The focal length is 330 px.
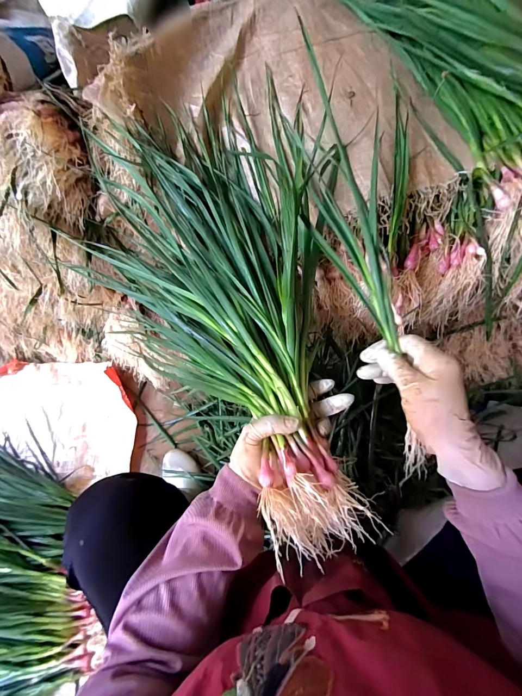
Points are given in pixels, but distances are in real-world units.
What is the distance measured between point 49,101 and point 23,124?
6.9 centimetres

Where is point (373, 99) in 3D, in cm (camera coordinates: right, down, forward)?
(16.2, -35.6, 47.0)

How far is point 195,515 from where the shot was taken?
35.2 cm

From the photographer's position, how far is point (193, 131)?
0.489 m

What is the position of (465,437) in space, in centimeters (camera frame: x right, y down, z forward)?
(18.0, 7.9, 28.8)

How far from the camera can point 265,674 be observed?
0.219m

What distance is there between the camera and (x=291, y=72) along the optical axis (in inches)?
19.66

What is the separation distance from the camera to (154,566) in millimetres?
344

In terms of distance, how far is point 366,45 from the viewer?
515 mm

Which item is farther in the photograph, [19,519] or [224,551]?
[19,519]

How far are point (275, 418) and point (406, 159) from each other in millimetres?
394

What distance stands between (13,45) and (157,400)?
0.722 metres

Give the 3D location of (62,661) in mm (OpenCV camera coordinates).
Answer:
(-356, 562, 587)

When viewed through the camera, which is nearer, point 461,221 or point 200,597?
point 200,597

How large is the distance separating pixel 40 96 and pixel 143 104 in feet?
0.513

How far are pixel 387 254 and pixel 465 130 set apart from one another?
0.229 meters

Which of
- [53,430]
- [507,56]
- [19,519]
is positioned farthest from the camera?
[53,430]

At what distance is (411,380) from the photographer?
0.310m

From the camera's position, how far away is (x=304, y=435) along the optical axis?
0.347 m

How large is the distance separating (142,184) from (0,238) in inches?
10.78

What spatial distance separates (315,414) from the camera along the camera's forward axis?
1.278 feet

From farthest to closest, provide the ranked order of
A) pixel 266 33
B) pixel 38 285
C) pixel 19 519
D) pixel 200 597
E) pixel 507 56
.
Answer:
pixel 19 519
pixel 38 285
pixel 266 33
pixel 507 56
pixel 200 597
